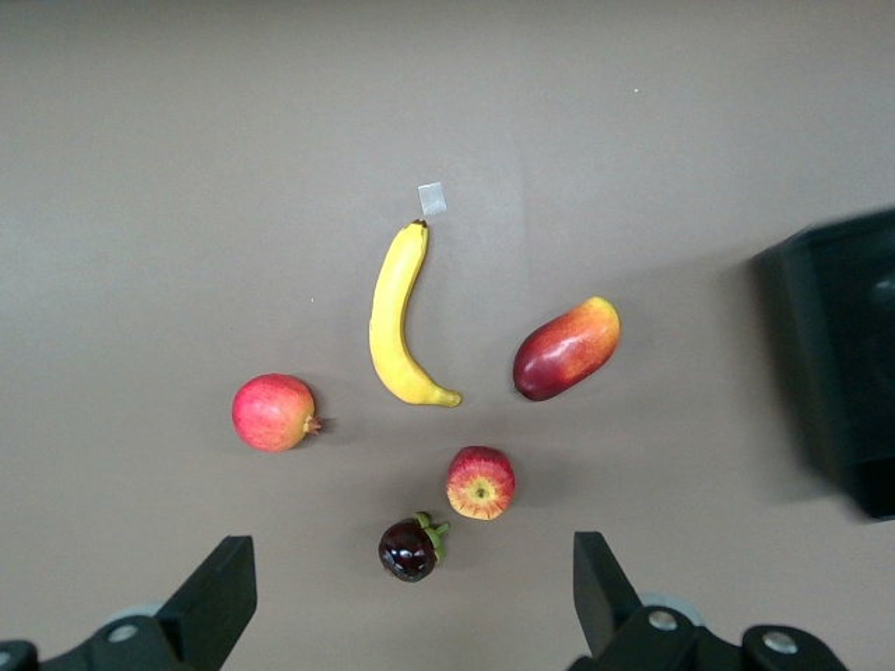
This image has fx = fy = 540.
the apple ahead of fingertips along the gripper's pointing direction (millimeters) = 344
the banana ahead of fingertips along the gripper's pointing direction (millimeters) = 373
wrist frame vert delta from the gripper's centerline to the banana (millimeters; count up as positive) = +54
fingertip-to-banana lateral offset (millimeters; positive means left) = +51
